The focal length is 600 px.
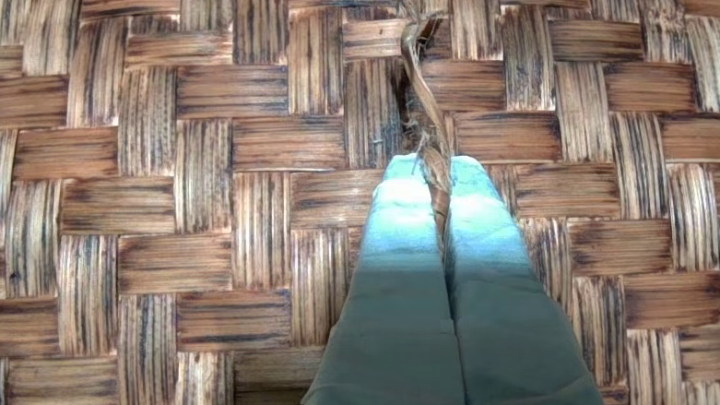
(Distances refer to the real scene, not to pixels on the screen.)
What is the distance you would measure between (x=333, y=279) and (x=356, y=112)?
0.136 ft

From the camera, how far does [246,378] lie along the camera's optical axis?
0.14 metres

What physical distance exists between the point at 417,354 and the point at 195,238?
7.7cm

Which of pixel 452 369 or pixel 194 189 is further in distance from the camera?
pixel 194 189

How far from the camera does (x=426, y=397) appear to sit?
80 millimetres

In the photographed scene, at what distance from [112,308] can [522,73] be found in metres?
0.12

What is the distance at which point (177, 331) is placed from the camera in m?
0.14

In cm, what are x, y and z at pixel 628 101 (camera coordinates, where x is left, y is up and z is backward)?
(-7.0, 2.6, -15.2)

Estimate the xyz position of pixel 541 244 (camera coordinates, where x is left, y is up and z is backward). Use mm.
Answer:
(-45, -10, -146)

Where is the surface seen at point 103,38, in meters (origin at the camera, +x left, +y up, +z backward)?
(0.065, 0.042, -0.154)

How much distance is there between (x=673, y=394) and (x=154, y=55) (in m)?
0.15

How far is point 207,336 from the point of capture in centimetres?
14.1

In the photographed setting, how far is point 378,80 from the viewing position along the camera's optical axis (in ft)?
0.50

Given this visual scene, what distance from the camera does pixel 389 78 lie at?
151 millimetres

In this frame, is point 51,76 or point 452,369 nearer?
point 452,369

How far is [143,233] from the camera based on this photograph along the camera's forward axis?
0.15 m

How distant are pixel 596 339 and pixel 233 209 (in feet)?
0.31

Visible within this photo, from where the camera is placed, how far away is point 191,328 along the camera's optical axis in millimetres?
142

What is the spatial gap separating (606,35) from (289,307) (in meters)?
0.11

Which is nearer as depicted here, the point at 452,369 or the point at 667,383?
the point at 452,369

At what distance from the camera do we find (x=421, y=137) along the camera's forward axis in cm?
14.5
